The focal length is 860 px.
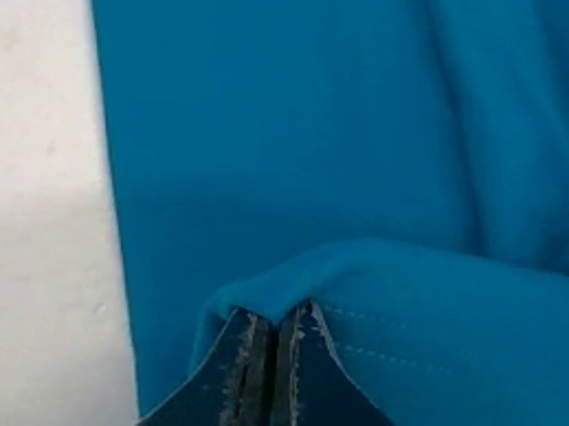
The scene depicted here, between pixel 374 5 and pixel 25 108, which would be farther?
pixel 374 5

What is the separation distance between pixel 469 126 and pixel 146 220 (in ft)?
0.32

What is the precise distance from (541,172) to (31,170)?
0.14 m

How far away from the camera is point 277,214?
9.41 inches

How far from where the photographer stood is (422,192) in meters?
0.25

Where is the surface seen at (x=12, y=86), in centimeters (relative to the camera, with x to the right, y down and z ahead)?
(-7.2, -3.4, 23.0)

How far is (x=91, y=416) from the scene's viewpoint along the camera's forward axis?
0.733 ft

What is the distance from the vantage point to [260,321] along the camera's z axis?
0.444ft

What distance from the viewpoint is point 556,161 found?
0.804ft

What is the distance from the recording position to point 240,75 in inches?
9.50

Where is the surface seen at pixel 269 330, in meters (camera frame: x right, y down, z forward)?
(-0.002, 0.018, 0.132)

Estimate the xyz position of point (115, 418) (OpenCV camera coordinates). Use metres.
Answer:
(-0.043, 0.053, 0.225)

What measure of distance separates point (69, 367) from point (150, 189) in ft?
0.17

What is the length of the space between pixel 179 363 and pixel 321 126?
7.7cm

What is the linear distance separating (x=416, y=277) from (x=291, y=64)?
0.08 metres

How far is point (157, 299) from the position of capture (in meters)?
0.23

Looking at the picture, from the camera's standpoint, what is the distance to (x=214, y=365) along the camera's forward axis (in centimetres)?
11.5

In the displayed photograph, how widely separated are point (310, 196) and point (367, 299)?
0.06 meters

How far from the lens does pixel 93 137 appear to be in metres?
0.23
